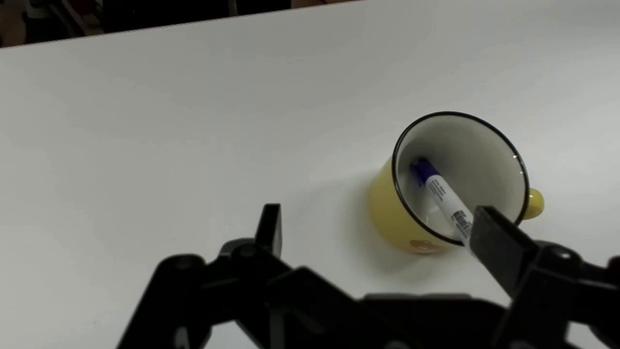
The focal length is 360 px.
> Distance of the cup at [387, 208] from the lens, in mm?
263 mm
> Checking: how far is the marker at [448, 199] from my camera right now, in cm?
24.8 cm
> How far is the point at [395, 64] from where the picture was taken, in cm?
37.0 cm
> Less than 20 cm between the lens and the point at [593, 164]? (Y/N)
N
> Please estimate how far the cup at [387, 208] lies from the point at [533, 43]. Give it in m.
0.292 m
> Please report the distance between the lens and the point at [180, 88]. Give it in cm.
33.4 cm
